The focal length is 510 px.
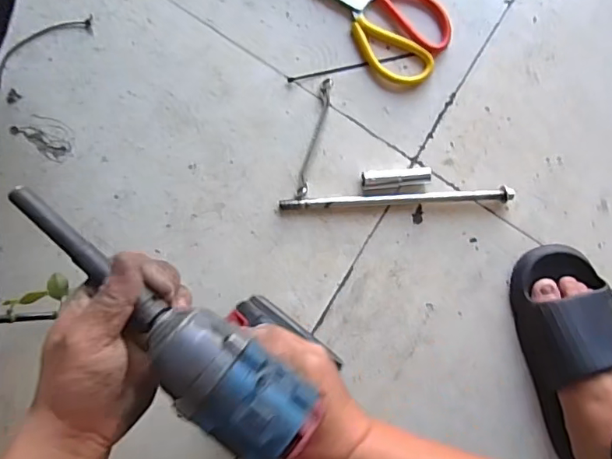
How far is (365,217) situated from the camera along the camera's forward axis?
0.582 m

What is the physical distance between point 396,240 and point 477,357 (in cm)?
17.0

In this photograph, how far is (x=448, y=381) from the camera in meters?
0.591

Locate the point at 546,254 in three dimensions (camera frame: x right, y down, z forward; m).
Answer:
(0.282, 0.030, 0.584)

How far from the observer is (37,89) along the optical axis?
0.539 meters

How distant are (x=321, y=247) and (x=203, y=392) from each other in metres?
0.296

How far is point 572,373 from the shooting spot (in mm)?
559

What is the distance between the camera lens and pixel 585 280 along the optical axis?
1.899 ft

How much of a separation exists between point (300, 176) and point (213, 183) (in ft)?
0.314

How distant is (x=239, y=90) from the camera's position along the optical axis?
0.566 metres

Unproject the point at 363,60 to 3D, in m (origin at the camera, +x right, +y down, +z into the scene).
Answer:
(0.066, -0.195, 0.576)

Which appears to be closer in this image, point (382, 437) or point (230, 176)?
point (382, 437)

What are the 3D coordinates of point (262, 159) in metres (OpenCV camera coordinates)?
(-0.049, -0.078, 0.568)

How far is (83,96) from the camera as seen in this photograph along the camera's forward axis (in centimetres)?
54.7

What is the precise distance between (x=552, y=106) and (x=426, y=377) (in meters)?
0.362

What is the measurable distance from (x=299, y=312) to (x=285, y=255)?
66 millimetres

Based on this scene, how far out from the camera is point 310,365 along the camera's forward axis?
0.359m

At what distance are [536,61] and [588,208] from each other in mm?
192

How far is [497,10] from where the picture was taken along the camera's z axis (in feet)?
1.951

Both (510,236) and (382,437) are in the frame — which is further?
(510,236)

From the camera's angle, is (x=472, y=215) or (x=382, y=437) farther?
(x=472, y=215)
